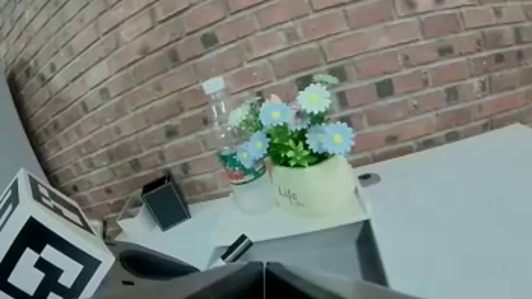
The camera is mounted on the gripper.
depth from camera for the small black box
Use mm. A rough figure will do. 550
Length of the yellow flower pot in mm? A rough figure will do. 114
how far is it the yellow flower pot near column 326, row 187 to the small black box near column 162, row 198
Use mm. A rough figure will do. 434
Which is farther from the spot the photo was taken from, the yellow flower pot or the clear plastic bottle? clear plastic bottle
